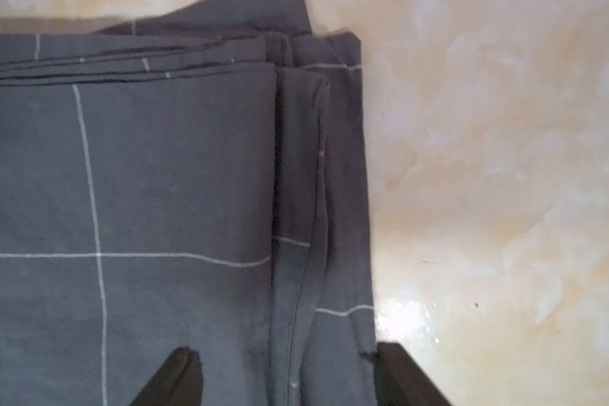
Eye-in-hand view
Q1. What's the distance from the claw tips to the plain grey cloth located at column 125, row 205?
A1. 0.085m

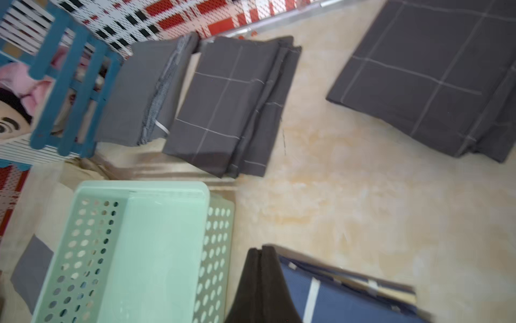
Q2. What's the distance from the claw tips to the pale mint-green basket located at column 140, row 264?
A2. 0.306m

